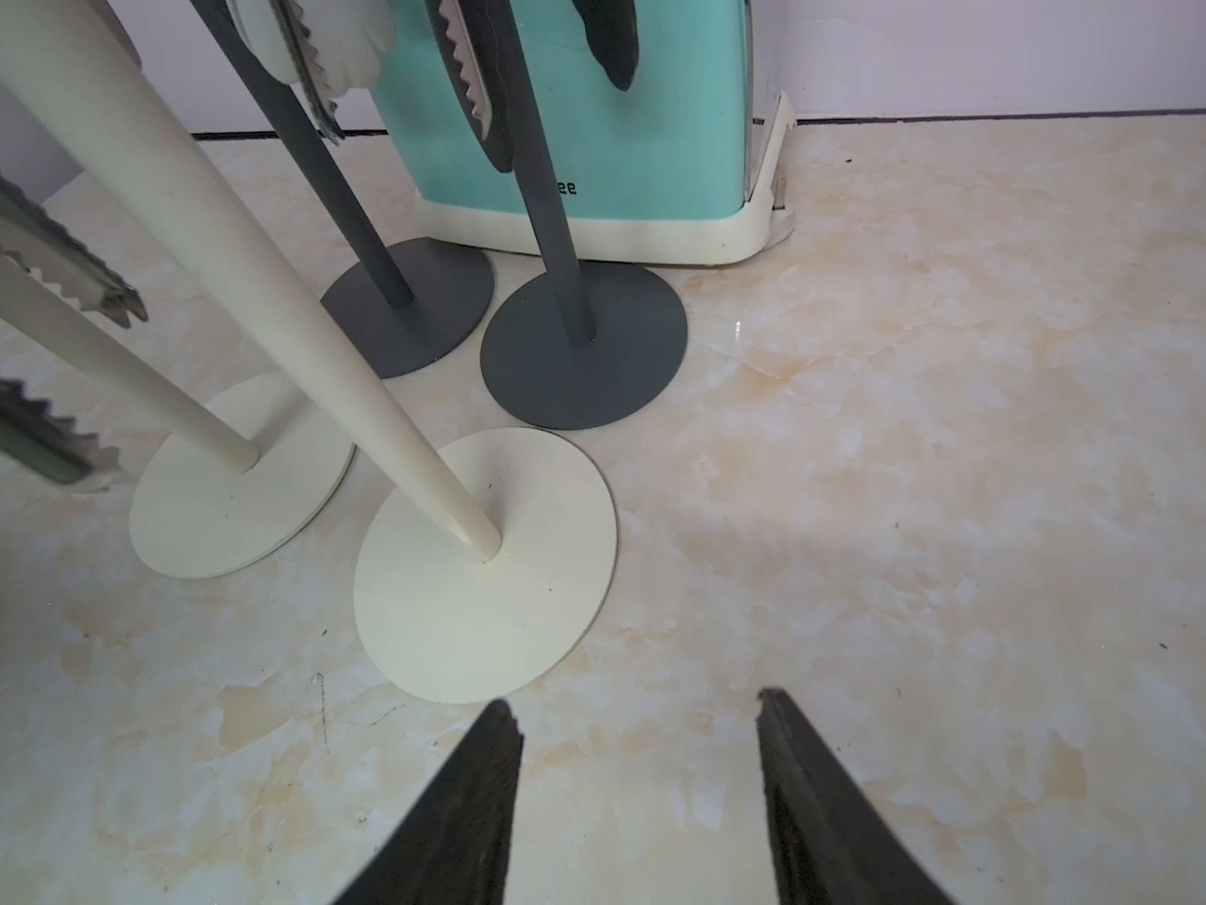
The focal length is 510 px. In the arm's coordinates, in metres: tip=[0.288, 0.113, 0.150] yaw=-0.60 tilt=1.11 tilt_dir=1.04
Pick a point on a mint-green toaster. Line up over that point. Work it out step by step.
Mint-green toaster: at (663, 152)
Where the gripper would land: (685, 790)
Gap right in the picture ≈ 0.008 m, after correcting for the viewing angle (in raw pixels, the point is left of the landing spot)
Gap up in the picture ≈ 0.284 m
Picture right, in the arm's axes = (cos(yaw), sin(yaw)) = (cos(-0.60), sin(-0.60)) = (0.825, -0.565)
Picture up, in the arm's axes = (-sin(yaw), cos(yaw)) = (0.565, 0.825)
Move = gap right · picture right + gap up · picture up = 0.008 · (0.825, -0.565) + 0.284 · (0.565, 0.825) = (0.167, 0.230) m
Target = tip + move = (0.288, 0.113) + (0.167, 0.230) = (0.455, 0.343) m
Length of the move = √(0.167² + 0.230²) = 0.284 m
Lined up already (within 0.02 m)? 0.284 ≥ 0.02, so no
